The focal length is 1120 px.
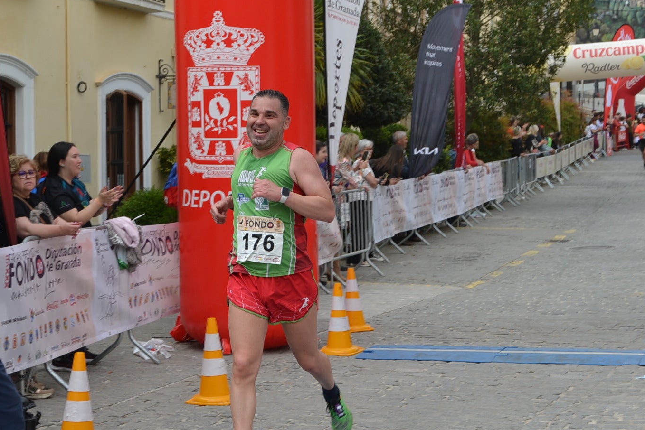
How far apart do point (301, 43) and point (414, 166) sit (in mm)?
8960

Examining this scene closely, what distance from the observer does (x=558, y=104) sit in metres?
43.8

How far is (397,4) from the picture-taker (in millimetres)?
25885

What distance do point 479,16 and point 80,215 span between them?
19741 millimetres

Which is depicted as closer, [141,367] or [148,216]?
[141,367]

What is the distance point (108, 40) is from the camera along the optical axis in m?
18.9

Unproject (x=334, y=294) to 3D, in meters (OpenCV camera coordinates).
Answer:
(0.10, 0.68, 9.60)

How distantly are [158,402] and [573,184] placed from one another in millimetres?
27778

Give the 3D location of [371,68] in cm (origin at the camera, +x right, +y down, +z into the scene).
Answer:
(105, -318, 2454)

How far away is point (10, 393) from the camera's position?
4907 mm

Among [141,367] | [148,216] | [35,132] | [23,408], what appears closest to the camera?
[23,408]

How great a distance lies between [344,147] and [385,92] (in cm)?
1017

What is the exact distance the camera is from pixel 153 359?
9.15m

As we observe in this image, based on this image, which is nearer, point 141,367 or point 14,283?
point 14,283

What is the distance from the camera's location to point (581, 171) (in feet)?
134

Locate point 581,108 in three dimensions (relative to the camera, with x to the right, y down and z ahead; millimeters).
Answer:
(14283, -5897, 63361)

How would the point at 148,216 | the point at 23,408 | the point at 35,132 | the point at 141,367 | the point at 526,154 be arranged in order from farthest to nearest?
1. the point at 526,154
2. the point at 35,132
3. the point at 148,216
4. the point at 141,367
5. the point at 23,408

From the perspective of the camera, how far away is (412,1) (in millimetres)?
25515

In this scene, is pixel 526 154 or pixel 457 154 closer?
pixel 457 154

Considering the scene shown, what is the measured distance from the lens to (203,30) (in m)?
9.18

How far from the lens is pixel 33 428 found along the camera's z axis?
6583 millimetres

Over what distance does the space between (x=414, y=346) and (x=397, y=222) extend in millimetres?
7507

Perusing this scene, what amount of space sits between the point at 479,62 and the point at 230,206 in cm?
2082
